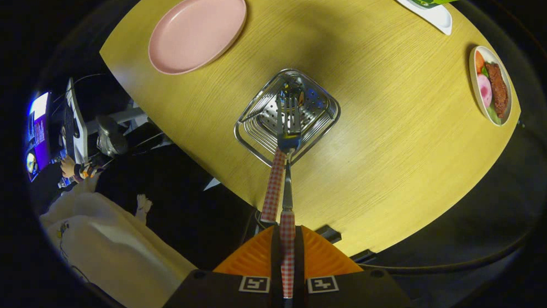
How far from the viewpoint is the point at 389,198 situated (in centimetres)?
28.3

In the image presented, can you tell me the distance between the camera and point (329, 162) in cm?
27.8

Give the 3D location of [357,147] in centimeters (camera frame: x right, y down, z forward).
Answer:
(13.0, -1.2, 25.8)

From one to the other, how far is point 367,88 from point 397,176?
182 mm

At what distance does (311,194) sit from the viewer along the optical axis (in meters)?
0.31

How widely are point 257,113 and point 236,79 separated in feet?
0.24

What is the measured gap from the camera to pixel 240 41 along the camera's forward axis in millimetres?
223

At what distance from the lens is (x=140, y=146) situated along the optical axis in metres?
0.84

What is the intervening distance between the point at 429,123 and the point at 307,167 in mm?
235

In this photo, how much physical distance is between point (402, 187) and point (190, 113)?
41.6 centimetres

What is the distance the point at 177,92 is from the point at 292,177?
27.5 centimetres

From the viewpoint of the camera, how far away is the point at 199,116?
29.2 cm

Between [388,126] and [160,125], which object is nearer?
[388,126]

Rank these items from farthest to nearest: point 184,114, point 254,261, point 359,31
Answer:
point 184,114
point 359,31
point 254,261

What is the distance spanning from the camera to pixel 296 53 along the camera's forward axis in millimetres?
220

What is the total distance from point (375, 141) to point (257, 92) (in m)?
0.20

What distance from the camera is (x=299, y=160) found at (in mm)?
288

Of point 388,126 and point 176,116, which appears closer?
point 388,126

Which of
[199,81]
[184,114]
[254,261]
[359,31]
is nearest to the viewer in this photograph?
[254,261]

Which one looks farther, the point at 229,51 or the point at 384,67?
the point at 229,51

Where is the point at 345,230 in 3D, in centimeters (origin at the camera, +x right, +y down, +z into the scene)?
(15.3, 19.1, 33.9)

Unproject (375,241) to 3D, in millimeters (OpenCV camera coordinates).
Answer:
(242, 243, 338)

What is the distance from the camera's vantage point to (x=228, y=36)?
0.712 ft
